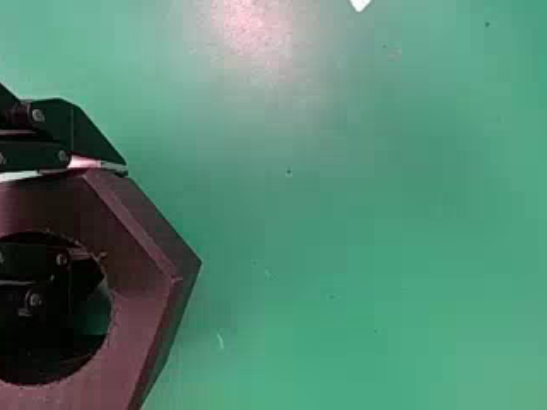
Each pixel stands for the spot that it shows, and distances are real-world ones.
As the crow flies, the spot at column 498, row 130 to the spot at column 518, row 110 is 2 cm.
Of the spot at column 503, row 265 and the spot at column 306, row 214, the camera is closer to the spot at column 306, row 214.
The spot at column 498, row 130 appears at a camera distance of 23 cm.
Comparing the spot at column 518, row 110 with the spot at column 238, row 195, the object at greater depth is the spot at column 518, row 110.
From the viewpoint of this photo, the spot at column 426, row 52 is 21 cm away.
